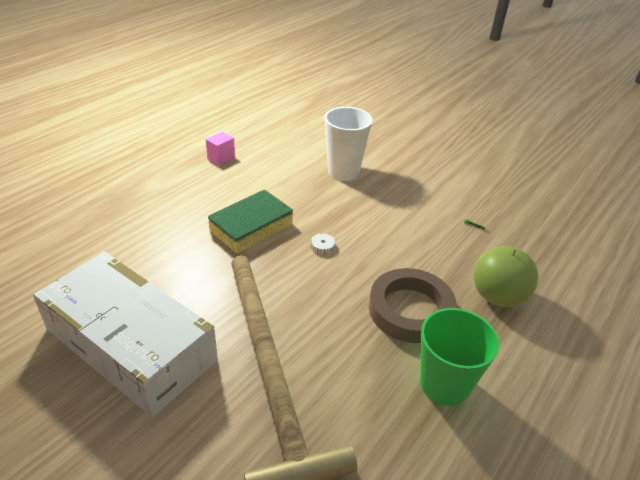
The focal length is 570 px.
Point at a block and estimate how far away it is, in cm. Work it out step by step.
Pixel: (220, 148)
Edge pixels: (218, 133), (222, 163)
Span in the image = √((222 − 218)² + (163 − 133)²) = 30 px
Real span ≈ 5.2 cm
Distance = focal length × real span ÷ span in the image = 570 × 5.2 ÷ 30 = 98.8 cm
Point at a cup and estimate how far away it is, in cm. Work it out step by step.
Pixel: (346, 141)
Edge pixels: (348, 107), (348, 180)
Span in the image = 180 − 107 = 73 px
Real span ≈ 12.3 cm
Distance = focal length × real span ÷ span in the image = 570 × 12.3 ÷ 73 = 96.0 cm
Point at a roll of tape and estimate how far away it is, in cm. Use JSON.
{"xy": [406, 282], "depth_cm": 77.8}
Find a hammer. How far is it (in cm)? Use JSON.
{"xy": [282, 399], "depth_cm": 61.5}
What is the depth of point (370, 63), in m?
1.368
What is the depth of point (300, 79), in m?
1.282
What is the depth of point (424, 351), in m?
0.613
